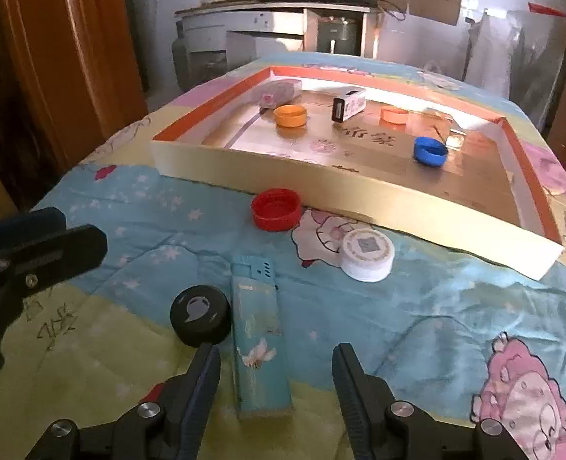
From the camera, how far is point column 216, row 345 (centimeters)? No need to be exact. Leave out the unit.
13

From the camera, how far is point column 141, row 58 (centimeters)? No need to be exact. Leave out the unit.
231

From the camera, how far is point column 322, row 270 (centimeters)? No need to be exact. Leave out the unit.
16

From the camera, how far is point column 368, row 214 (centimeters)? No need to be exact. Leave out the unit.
18

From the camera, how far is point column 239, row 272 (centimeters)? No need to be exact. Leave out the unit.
15

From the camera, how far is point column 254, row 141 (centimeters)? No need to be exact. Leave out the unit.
26

